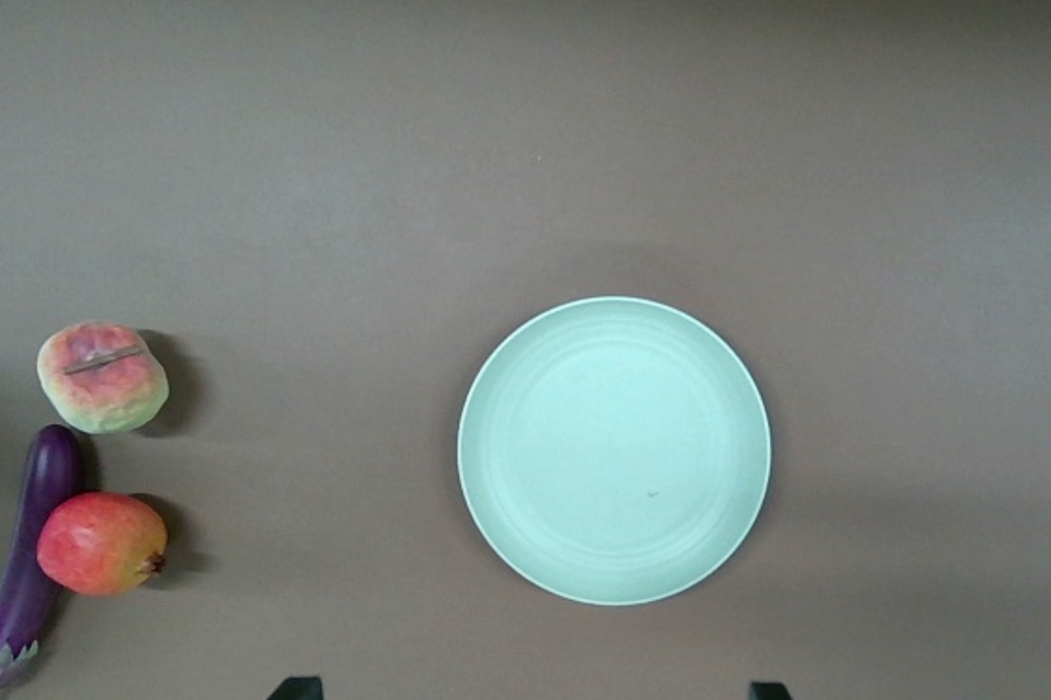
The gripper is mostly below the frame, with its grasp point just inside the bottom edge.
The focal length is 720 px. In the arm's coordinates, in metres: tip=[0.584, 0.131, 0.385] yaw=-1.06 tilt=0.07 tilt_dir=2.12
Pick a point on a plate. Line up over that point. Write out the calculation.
Plate: at (616, 442)
Where the gripper would land: (606, 453)
Gap right in the picture ≈ 0.008 m
Gap up in the picture ≈ 0.008 m
Picture right, in the arm's axes = (cos(yaw), sin(yaw)) = (cos(-1.06), sin(-1.06)) = (0.489, -0.872)
Picture up, in the arm's axes = (-sin(yaw), cos(yaw)) = (0.872, 0.489)
Move = gap right × picture right + gap up × picture up = 0.008 × (0.489, -0.872) + 0.008 × (0.872, 0.489) = (0.011, -0.003) m
Target = tip + move = (0.584, 0.131) + (0.011, -0.003) = (0.595, 0.128) m
Distance to move = √(0.011² + (-0.003)²) = 0.011 m
Lined up before moving (within 0.02 m)? 0.011 < 0.02, so yes
